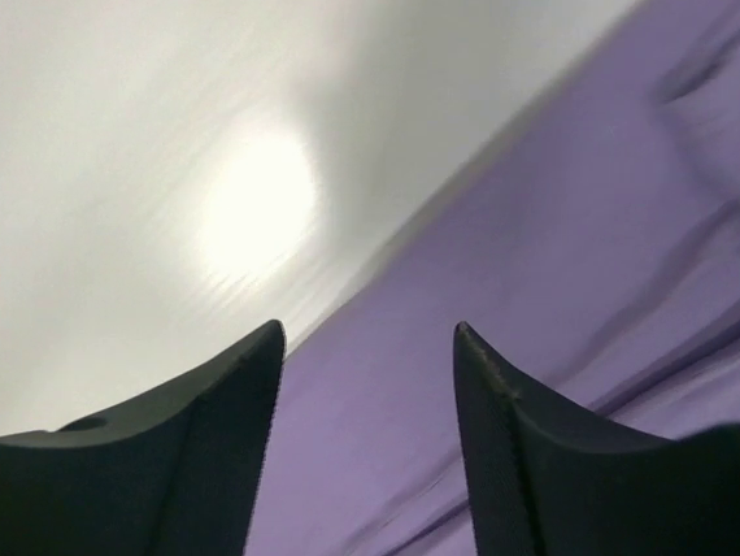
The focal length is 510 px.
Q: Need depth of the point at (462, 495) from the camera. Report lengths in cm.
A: about 27.1 centimetres
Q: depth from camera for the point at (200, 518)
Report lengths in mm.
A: about 85 millimetres
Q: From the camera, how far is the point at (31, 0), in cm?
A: about 18.7 centimetres
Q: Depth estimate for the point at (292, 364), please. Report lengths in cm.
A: about 24.3 centimetres
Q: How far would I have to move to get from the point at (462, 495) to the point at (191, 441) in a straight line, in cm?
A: about 22.4 centimetres
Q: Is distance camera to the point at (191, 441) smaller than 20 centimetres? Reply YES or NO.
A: YES
